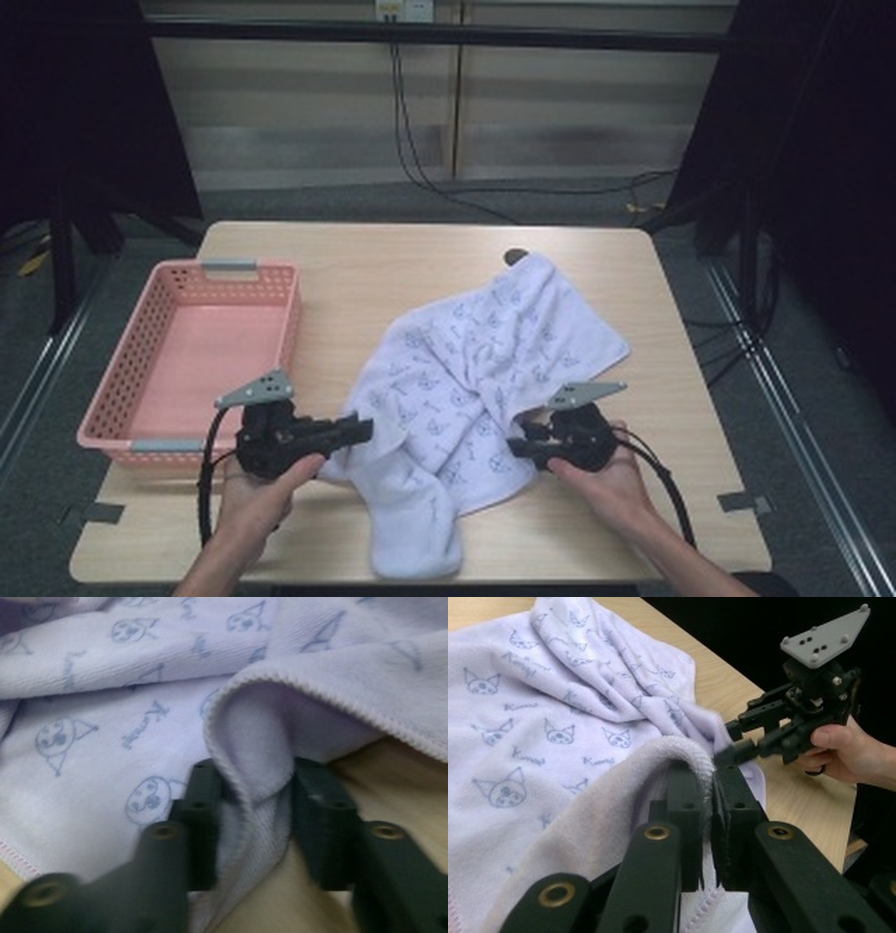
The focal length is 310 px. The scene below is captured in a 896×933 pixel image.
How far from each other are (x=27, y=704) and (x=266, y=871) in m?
0.165

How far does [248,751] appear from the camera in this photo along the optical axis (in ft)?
0.309

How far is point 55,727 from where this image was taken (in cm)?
15.9

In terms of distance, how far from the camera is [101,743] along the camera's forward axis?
145 mm

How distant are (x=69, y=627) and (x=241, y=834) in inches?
6.36

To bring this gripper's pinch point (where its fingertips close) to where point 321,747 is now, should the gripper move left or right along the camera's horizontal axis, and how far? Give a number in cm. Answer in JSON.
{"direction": "right", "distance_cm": 2.3}

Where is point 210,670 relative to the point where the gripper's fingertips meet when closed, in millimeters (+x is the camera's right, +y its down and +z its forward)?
(-17, -53, 38)

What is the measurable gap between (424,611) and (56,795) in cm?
19.0

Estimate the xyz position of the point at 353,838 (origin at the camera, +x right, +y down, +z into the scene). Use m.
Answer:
(0.031, 0.018, 0.073)

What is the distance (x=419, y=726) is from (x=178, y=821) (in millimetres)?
77

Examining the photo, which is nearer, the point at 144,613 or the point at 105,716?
the point at 105,716

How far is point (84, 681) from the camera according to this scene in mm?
152

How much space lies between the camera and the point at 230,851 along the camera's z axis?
8.7 centimetres

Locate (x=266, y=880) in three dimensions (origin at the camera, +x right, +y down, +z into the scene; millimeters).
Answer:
(13, 36, 95)

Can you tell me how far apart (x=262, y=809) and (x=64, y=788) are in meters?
0.092

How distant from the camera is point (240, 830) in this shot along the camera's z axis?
0.292 feet

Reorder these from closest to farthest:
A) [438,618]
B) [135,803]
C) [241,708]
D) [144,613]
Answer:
1. [241,708]
2. [135,803]
3. [438,618]
4. [144,613]

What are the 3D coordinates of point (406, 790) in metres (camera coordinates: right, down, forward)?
(0.068, 0.010, 0.111)

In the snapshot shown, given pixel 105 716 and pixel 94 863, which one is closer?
pixel 94 863

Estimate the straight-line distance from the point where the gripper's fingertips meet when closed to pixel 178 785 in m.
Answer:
0.029

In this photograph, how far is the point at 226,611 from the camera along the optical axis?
0.562ft

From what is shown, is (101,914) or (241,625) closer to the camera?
(101,914)

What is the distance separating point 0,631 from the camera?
0.196m

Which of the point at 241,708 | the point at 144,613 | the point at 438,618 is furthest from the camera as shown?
the point at 144,613

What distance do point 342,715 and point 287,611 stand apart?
7.2cm

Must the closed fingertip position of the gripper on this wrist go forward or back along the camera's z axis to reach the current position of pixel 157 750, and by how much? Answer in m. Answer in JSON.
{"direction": "forward", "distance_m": 0.022}

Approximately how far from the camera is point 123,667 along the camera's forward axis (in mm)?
148
